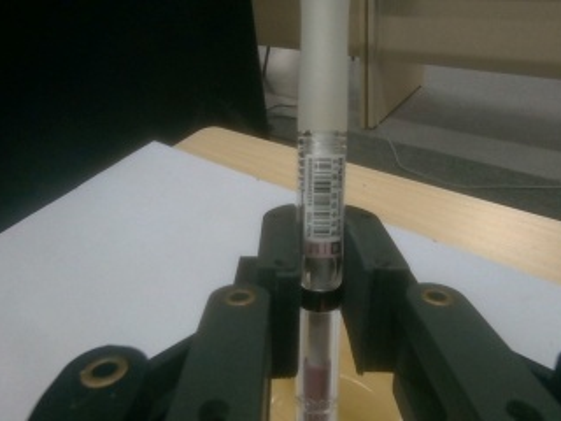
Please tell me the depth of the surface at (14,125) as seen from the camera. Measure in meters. 0.725 meters
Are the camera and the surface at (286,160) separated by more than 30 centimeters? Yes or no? yes
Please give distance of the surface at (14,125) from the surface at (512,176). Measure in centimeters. 153.1 centimeters
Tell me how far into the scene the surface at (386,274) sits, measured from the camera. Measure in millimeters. 73 millimeters
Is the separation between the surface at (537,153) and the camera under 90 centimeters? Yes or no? no
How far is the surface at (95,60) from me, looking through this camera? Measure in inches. 32.2 inches
